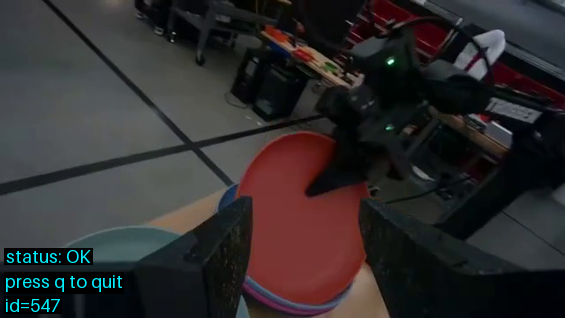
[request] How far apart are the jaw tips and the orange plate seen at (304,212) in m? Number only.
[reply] 0.271
